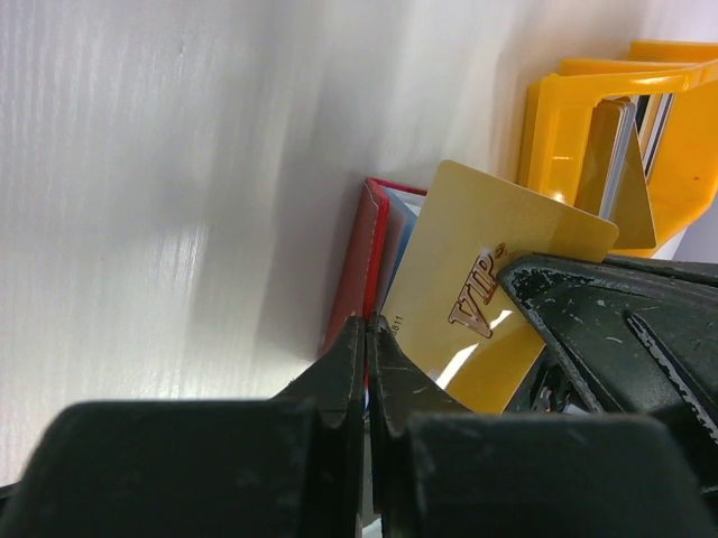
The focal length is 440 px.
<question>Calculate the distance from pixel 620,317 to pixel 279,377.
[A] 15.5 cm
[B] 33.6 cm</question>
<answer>[A] 15.5 cm</answer>
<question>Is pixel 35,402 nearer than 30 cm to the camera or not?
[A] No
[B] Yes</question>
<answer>[B] Yes</answer>
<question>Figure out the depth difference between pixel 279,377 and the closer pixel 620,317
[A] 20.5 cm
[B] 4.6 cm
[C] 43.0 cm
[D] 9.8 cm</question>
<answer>[D] 9.8 cm</answer>
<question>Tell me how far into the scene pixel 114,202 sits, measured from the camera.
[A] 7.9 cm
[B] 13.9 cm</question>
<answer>[B] 13.9 cm</answer>
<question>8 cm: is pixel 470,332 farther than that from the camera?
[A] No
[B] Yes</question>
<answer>[B] Yes</answer>
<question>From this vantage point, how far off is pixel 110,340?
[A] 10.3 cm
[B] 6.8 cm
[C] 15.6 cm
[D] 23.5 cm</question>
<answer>[C] 15.6 cm</answer>
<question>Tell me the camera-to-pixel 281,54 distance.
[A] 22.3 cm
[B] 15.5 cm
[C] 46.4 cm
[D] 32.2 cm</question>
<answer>[B] 15.5 cm</answer>
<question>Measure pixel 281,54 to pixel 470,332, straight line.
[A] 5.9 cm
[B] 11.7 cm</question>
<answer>[B] 11.7 cm</answer>
